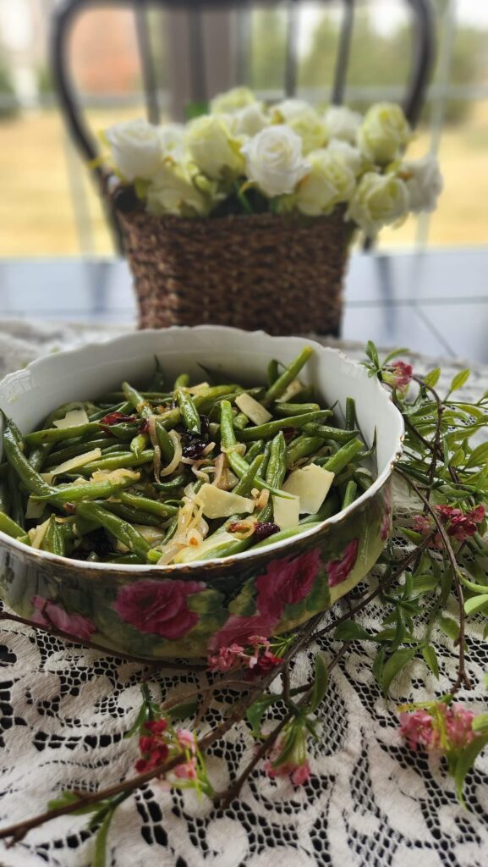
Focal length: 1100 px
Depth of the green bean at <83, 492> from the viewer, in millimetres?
704 mm
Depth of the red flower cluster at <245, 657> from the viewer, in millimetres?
605 mm
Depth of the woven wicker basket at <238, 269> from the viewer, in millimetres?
957 mm
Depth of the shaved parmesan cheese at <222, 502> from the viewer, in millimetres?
697 mm
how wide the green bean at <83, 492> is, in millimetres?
9 mm
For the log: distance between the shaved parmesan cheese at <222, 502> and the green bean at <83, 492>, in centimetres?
8.9 cm
